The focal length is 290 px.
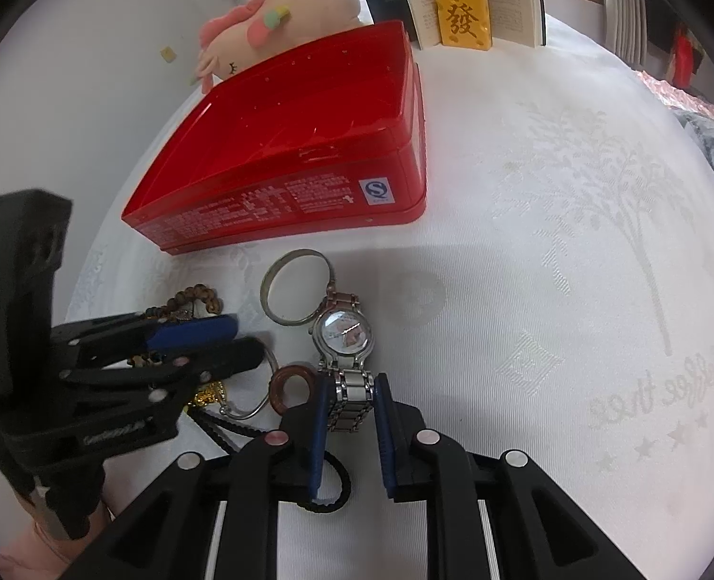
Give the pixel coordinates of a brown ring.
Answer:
[291, 388]

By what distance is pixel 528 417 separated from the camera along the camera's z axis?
0.339ft

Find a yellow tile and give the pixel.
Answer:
[462,18]

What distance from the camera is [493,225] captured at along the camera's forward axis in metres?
0.149

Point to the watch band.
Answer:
[348, 403]

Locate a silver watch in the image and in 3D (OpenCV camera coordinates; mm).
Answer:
[344,335], at (-6, 22, 138)

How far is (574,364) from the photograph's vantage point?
10.5 cm

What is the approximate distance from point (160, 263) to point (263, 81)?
247mm

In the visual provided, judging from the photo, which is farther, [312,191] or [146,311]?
[146,311]

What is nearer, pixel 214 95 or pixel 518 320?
pixel 518 320

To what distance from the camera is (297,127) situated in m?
0.265

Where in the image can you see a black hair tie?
(327, 496)

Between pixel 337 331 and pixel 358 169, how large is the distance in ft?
0.261

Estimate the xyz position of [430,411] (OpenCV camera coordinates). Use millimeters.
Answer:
(34, 55, 121)

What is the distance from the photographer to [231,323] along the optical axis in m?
0.173

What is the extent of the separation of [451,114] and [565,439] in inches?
9.37

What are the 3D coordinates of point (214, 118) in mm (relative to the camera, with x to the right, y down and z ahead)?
(-178, -221, 292)

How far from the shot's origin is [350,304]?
15.2cm

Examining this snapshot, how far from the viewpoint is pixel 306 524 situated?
0.361ft

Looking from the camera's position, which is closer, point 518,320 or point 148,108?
point 518,320

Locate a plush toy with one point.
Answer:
(274, 26)

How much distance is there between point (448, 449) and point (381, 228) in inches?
5.16

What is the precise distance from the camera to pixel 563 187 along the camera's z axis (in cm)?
14.4
